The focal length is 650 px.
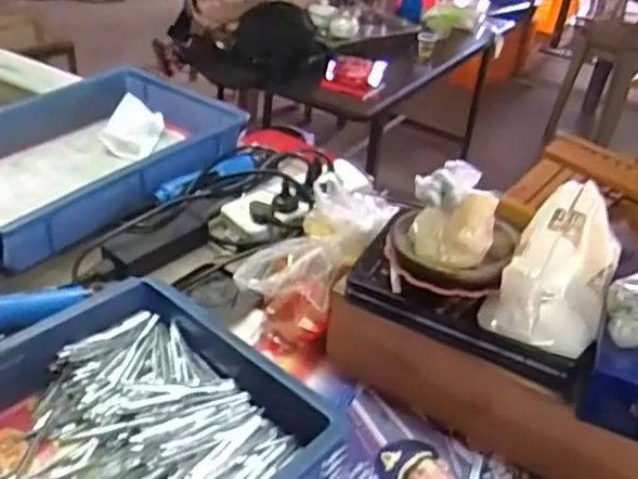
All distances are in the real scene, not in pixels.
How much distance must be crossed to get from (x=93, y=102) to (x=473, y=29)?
152.5 cm

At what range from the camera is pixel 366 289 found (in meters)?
0.61

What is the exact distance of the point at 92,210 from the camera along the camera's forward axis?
32.43 inches

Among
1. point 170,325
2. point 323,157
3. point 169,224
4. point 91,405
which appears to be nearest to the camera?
point 91,405

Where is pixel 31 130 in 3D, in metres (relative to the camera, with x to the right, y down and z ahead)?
(-0.454, -0.172, 1.013)

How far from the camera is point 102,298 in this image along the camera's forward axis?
0.65 m

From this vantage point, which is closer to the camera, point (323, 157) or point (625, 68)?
point (323, 157)

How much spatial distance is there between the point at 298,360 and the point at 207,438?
0.525 ft

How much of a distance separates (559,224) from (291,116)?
7.489ft

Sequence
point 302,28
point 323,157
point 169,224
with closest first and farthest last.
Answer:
point 169,224 → point 323,157 → point 302,28

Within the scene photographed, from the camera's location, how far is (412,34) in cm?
203.2

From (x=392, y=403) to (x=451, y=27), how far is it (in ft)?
5.77

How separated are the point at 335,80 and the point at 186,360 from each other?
1161 mm

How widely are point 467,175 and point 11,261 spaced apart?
1.740 ft

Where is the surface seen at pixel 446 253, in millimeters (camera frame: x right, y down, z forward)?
(111, 12, 570)

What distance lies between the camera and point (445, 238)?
57.3cm

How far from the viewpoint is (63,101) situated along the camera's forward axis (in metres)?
1.04

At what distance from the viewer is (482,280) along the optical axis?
0.56 metres

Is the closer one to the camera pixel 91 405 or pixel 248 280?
pixel 91 405

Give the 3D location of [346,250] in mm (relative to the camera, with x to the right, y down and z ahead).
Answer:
(29, 12, 697)

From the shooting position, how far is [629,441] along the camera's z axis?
53.7 cm

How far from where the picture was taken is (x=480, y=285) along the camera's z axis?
22.13 inches

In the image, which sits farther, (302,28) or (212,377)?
(302,28)
